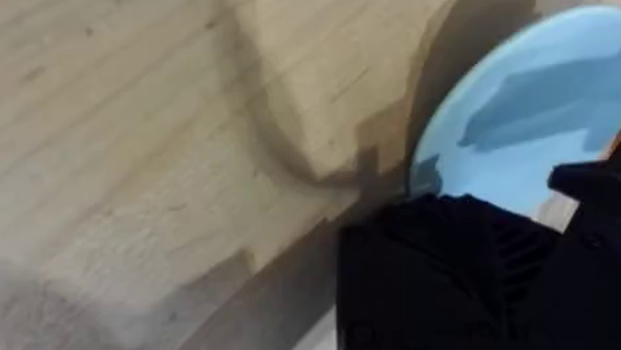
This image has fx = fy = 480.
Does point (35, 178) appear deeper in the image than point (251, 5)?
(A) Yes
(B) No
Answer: (B)
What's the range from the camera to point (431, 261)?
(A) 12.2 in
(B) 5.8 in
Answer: (B)
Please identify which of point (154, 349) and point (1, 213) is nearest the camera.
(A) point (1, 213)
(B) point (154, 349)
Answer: (A)
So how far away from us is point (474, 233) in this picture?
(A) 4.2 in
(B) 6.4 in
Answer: (B)
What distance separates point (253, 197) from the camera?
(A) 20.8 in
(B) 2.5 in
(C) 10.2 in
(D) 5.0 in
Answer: (D)
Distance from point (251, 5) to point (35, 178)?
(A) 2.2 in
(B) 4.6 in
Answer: (A)
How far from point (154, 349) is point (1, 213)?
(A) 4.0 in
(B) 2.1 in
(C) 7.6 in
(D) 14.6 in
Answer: (B)
